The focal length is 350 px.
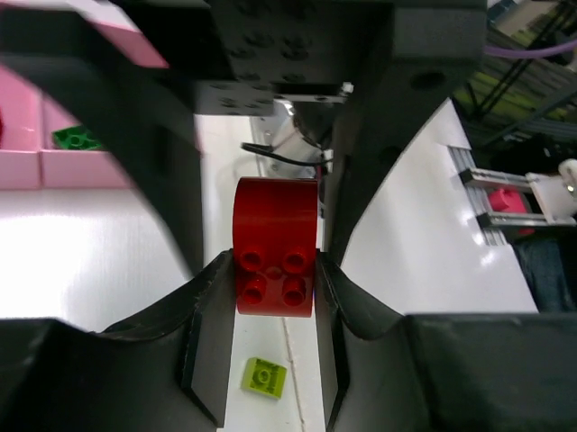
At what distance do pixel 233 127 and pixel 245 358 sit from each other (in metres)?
0.316

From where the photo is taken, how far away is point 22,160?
11.92 inches

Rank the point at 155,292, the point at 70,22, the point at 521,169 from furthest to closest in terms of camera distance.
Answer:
1. the point at 521,169
2. the point at 155,292
3. the point at 70,22

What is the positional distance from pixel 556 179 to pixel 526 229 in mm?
183

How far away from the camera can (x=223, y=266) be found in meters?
0.123

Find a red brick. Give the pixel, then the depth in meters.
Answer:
[275, 221], 0.133 meters

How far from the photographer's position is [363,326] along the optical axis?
0.072m

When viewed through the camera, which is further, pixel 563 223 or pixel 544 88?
pixel 544 88

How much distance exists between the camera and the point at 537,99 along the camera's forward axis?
12.778 feet

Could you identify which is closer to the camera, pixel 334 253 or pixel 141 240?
pixel 334 253

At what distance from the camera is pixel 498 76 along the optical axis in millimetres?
3536

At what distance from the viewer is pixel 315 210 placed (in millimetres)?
134

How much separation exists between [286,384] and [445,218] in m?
0.464

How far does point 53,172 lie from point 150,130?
29.0cm

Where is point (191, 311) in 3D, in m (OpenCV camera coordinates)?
(-0.024, 0.023, 0.084)

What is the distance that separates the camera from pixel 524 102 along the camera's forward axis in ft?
11.990

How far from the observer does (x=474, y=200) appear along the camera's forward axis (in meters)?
0.776

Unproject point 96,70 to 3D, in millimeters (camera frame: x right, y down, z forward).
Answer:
(-45, -33, 80)
